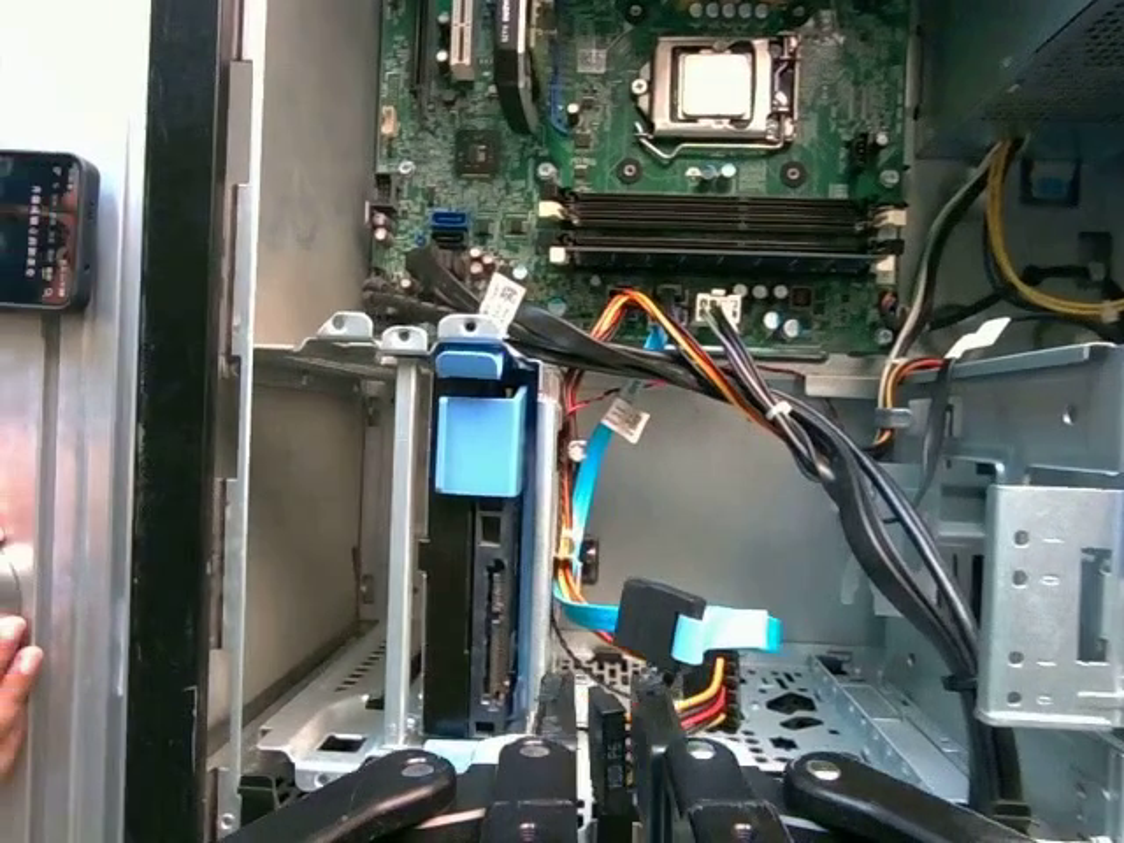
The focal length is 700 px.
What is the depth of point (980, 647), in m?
0.176
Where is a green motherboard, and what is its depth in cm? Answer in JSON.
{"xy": [638, 153], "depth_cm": 32.1}
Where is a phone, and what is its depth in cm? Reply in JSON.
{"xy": [48, 188], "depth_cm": 34.2}
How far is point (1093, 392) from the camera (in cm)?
18.7
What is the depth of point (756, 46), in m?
0.314
